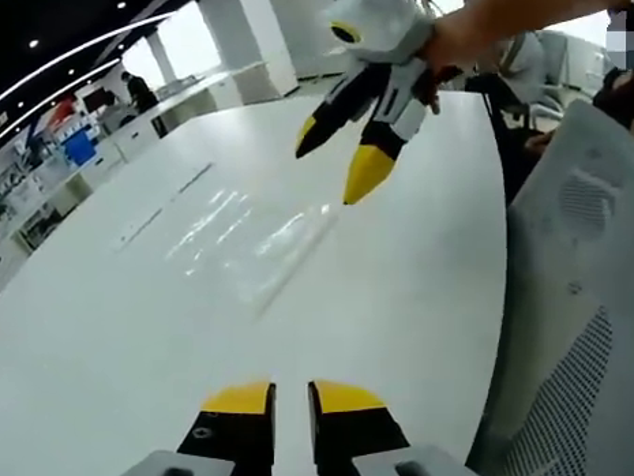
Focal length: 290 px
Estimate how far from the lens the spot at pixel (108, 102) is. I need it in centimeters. Approximately 321.9 cm
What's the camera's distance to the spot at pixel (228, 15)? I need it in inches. Approximately 135.1 in
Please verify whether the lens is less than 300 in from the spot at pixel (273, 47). Yes
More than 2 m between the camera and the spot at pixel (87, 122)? Yes
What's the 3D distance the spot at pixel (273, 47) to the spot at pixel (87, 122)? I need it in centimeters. Approximately 346.8 cm
